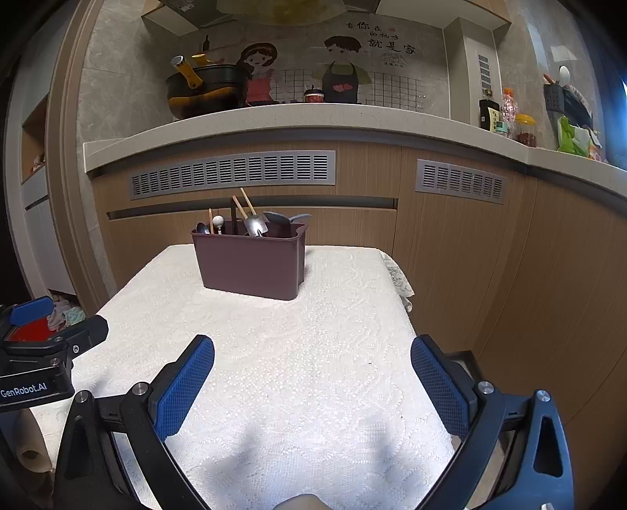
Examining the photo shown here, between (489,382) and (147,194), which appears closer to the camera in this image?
(489,382)

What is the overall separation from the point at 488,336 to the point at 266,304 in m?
0.775

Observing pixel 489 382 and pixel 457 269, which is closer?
pixel 489 382

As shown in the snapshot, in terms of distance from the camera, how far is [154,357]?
254 mm

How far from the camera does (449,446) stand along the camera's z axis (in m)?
0.154

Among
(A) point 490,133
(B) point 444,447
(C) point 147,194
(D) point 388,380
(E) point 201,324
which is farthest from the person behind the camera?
(C) point 147,194

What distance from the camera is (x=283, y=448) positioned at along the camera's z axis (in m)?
0.169

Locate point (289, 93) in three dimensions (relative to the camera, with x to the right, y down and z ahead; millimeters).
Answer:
(-103, -773, 878)

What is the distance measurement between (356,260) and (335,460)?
1.333 feet

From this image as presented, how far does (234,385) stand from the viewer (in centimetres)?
23.3

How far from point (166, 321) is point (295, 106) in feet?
1.564

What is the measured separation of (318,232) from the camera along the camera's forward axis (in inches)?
22.78

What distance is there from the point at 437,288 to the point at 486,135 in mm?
445

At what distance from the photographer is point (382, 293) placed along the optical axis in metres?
0.396

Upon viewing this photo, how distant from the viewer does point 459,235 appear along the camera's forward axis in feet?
1.832

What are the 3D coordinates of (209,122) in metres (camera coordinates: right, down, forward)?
(-0.234, -0.328, 0.443)

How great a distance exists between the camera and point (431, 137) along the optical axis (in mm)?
445

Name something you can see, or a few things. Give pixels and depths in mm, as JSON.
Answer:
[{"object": "stone countertop", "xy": [314, 118], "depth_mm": 439}]
